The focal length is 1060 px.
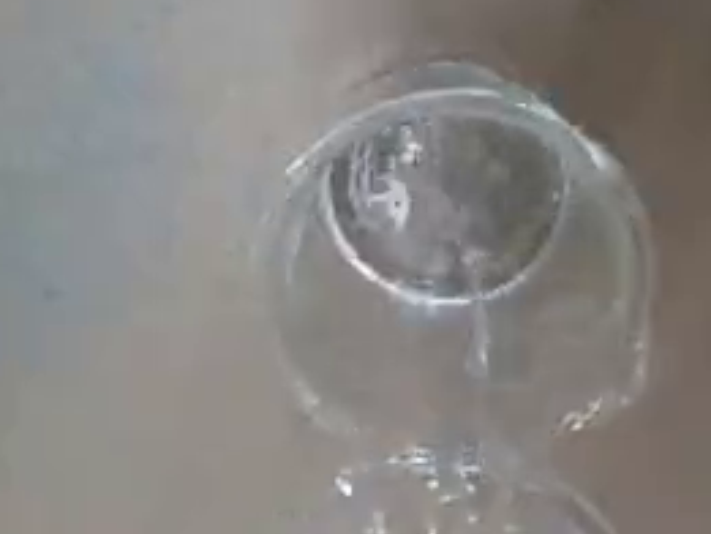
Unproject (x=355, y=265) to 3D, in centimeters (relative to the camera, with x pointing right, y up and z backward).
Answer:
(0.1, 0.0, -29.9)

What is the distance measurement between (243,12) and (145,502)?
15.0 centimetres

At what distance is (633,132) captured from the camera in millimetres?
289

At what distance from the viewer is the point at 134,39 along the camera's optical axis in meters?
0.292

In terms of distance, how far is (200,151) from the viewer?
0.300 m

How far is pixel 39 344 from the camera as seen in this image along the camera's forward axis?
32.0cm

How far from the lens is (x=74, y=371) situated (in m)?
0.322

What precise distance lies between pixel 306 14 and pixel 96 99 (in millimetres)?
61

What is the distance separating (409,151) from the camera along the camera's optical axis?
28.9 cm

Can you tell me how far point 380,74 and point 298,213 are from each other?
0.045m

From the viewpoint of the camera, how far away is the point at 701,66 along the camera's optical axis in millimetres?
282

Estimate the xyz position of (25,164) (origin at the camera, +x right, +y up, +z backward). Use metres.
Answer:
(-0.089, 0.028, -0.304)

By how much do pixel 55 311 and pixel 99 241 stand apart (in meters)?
0.025

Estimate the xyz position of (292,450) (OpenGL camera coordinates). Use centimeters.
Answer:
(-1.8, -5.6, -32.4)

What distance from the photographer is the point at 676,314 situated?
0.995 feet

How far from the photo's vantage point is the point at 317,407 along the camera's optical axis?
12.51 inches
